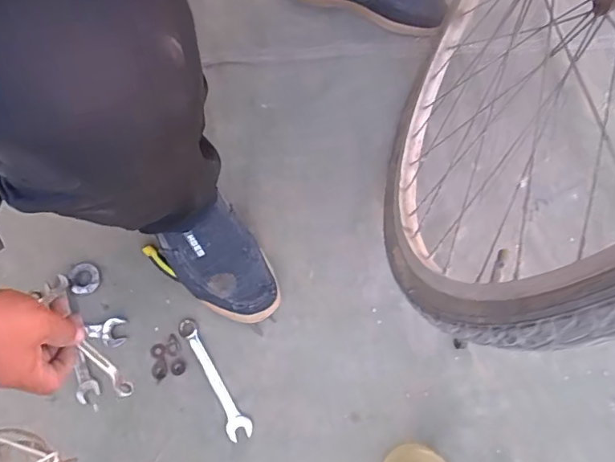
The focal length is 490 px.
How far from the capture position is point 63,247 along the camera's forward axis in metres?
0.638

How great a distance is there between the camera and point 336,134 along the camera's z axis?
2.326 ft

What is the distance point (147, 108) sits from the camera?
203 millimetres

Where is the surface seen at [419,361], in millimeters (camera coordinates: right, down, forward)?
(137, 157, 618)

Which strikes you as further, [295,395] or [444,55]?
[444,55]

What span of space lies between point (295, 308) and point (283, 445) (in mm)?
155

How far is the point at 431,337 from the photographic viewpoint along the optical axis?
2.039ft

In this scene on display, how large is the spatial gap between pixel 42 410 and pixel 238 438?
9.11 inches

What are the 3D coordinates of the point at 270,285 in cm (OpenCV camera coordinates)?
(-4.7, 6.5, 61.2)

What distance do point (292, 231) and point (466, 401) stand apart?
0.973ft

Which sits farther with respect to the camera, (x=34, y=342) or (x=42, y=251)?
(x=42, y=251)

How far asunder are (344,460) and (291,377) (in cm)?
10.8

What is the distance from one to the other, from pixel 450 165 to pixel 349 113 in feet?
0.534

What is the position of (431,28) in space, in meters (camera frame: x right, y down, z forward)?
(0.185, -0.304, 0.708)

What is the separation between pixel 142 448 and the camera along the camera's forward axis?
596 millimetres

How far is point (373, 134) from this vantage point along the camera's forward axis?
68.8 cm

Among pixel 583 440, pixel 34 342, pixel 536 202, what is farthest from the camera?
pixel 536 202

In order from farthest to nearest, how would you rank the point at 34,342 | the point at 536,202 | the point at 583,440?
the point at 536,202 > the point at 583,440 > the point at 34,342

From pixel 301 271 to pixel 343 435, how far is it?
0.651 feet

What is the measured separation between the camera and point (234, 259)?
0.597 m

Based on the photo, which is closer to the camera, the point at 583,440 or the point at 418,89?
the point at 583,440

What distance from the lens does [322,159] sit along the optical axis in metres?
0.701

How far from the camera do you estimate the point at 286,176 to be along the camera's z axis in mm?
700
